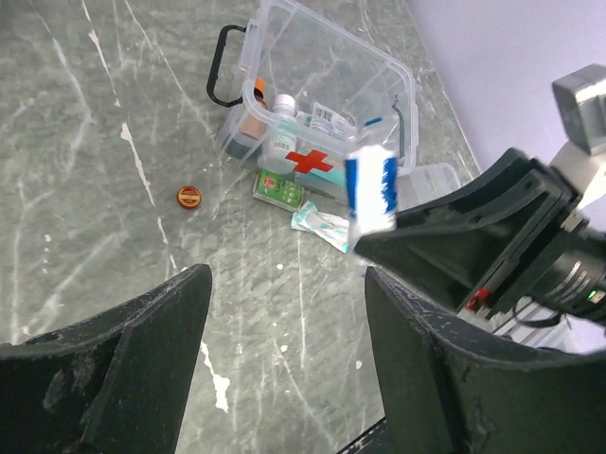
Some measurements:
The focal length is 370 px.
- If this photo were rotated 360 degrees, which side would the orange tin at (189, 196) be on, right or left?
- Left
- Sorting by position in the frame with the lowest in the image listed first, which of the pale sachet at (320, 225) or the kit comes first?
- The pale sachet
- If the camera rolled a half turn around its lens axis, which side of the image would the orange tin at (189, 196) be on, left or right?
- Right
